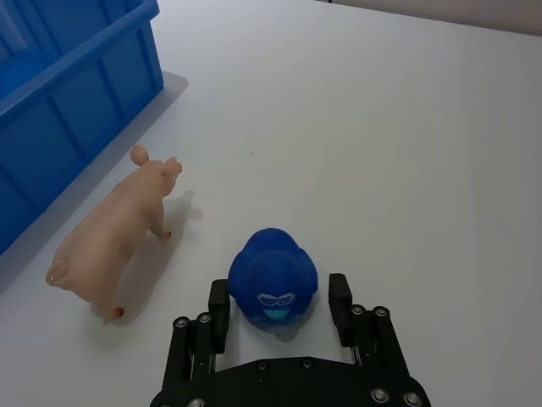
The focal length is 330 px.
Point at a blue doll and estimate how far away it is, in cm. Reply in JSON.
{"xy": [275, 271], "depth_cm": 15.6}
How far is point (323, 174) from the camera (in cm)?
24.5
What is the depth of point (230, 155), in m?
0.255
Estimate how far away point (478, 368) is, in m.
0.164
